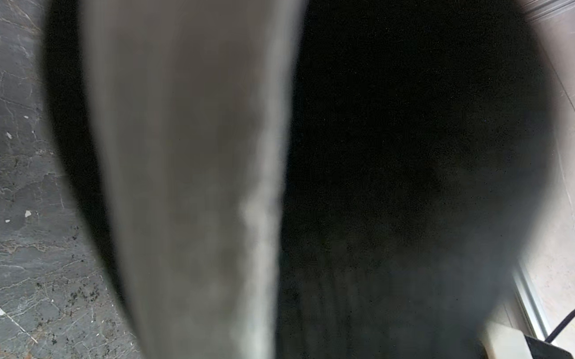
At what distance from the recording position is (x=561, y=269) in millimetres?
635

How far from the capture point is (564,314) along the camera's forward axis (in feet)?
2.030

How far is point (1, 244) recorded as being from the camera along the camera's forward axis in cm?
23.0

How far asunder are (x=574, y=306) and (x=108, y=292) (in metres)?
0.836

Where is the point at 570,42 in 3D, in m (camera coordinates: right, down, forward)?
(0.627, -0.282, 0.706)

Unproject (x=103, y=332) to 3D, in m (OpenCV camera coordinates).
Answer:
(-0.183, 0.142, 0.280)

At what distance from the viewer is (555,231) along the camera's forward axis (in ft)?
2.132

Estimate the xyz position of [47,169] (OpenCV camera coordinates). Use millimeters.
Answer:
(-236, -9, 283)

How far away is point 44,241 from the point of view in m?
0.259

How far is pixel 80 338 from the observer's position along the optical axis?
0.260 m

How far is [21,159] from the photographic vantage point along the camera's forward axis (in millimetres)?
264

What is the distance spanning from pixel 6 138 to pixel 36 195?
0.053 metres

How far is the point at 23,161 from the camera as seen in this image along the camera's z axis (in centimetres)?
26.6

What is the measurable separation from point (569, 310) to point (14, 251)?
899mm

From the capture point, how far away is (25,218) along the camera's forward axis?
252 mm

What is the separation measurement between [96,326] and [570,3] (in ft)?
3.457
